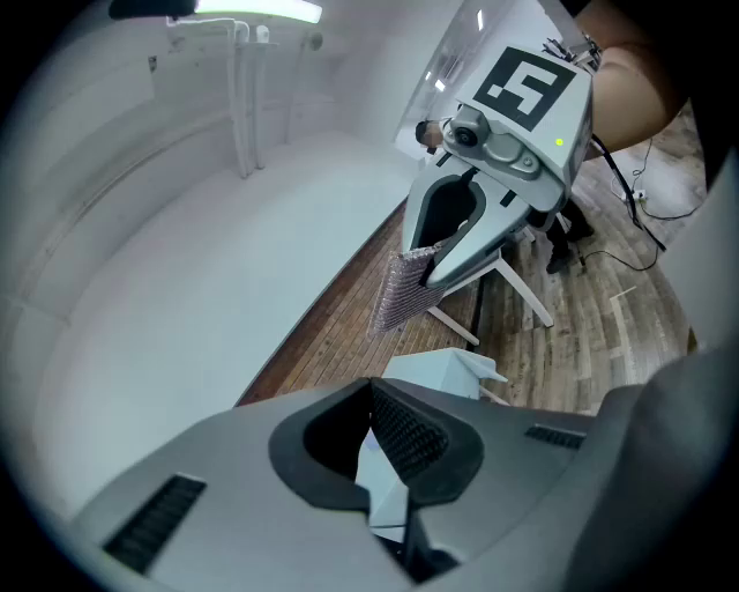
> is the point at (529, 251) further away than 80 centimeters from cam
yes
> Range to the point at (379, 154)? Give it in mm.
around 2292 millimeters
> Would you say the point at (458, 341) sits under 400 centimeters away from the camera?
yes
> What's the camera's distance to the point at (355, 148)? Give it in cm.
around 215 centimeters
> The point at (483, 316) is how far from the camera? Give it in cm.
around 174 centimeters
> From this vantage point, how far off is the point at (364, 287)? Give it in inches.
around 57 inches
